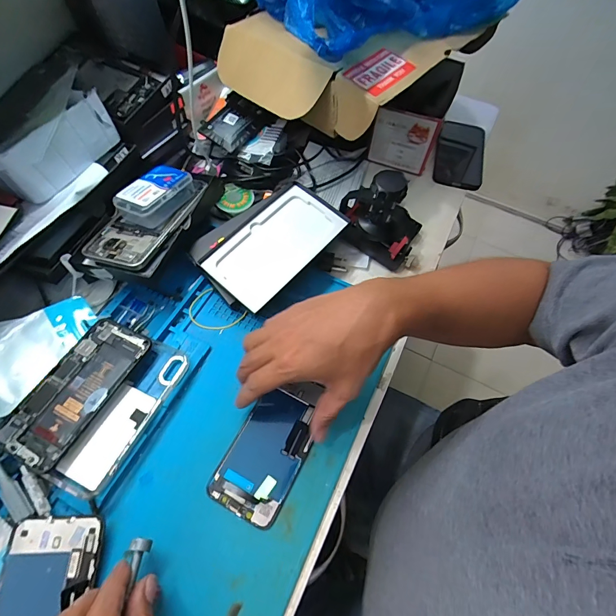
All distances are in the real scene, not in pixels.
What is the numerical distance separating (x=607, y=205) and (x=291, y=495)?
1.589 metres

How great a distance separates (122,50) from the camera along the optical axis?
49.5 centimetres

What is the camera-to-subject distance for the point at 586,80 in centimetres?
84.9

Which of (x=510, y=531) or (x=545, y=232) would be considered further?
(x=545, y=232)

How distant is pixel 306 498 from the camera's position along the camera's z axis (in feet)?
1.131

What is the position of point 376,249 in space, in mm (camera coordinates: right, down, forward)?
(90, -77, 475)

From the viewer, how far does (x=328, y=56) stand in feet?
1.182

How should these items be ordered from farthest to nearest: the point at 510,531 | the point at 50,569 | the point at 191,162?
the point at 191,162, the point at 50,569, the point at 510,531

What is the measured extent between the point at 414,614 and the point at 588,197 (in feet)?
5.331

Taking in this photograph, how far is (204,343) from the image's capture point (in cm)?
41.4

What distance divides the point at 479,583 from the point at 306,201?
0.420m

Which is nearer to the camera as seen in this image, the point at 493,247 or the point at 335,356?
the point at 335,356

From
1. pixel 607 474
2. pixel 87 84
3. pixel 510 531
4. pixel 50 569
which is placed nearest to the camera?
pixel 607 474

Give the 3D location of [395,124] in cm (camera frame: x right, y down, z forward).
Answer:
(12.6, -26.6, 52.2)

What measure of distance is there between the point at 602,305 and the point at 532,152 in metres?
1.091

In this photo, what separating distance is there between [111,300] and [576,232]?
5.491 feet

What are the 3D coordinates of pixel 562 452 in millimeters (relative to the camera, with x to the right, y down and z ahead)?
(172, 97, 244)

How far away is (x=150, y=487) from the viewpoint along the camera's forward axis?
0.338m

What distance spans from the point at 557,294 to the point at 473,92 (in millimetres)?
544

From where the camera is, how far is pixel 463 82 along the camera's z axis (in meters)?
0.627

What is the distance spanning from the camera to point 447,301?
33.0 centimetres

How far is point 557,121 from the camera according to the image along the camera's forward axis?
3.285ft

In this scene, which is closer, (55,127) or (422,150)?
(55,127)
